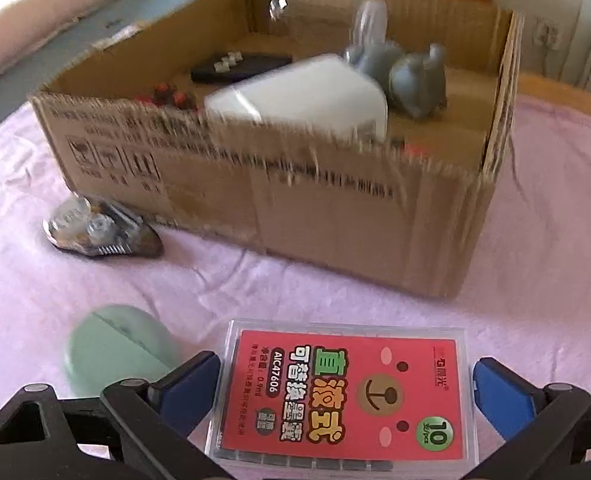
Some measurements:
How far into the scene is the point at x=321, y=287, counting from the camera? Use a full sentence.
The camera depth at the point at x=321, y=287 is 8.4 in.
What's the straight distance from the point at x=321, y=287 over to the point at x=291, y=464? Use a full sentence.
Measured in 3D, the distance from the point at x=321, y=287 to the point at x=291, y=464 is 4.3 in.
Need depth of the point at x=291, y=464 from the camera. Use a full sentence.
From where the picture was taken, the point at x=291, y=464 is about 4.5 in away.
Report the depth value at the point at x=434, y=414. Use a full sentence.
The camera depth at the point at x=434, y=414 is 4.6 in.
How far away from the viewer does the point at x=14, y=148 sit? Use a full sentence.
From where the picture was taken, the point at x=14, y=148 is about 12.8 in away.
